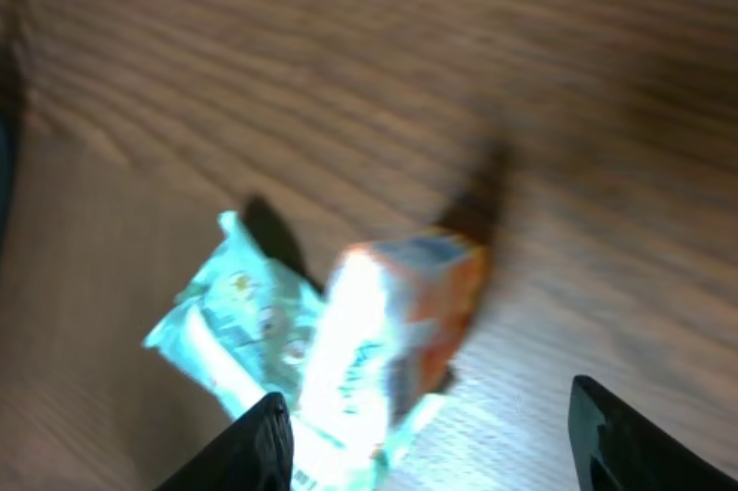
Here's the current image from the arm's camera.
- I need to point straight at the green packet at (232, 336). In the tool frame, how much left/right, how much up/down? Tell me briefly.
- Shift 7.4 centimeters to the left and 4.1 centimeters down.
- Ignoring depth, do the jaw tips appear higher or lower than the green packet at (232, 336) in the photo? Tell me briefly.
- In the photo, the jaw tips appear lower than the green packet at (232, 336).
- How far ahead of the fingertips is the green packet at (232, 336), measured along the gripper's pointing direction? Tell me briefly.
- The green packet at (232, 336): 9.0 centimeters.
